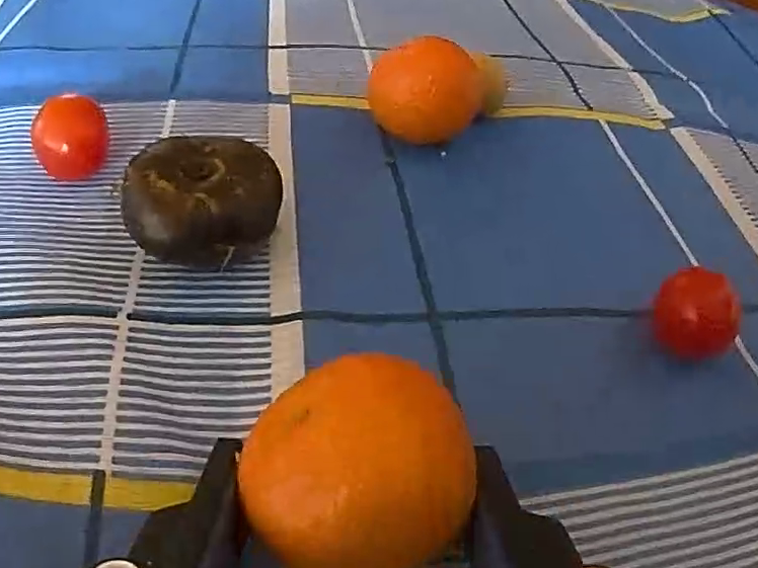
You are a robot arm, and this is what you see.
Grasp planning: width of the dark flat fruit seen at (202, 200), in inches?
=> 1.6in
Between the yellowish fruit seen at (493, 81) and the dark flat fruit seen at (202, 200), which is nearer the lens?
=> The dark flat fruit
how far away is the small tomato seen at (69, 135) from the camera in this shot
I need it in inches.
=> 6.7in
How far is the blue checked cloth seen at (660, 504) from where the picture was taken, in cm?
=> 12.3cm
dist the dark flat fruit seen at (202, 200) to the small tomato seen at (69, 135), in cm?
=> 6.2cm
